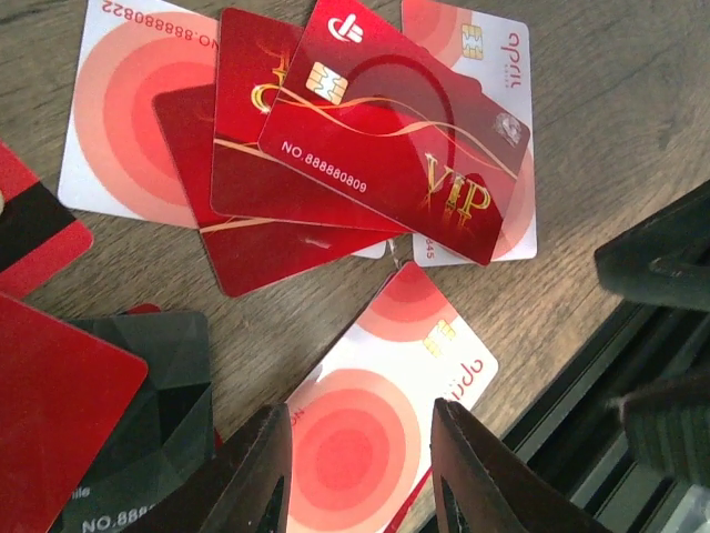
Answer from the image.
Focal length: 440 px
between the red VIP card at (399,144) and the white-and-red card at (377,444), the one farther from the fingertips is the red VIP card.
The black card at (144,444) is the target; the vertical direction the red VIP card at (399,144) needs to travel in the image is down.
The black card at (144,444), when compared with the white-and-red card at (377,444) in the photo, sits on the left.
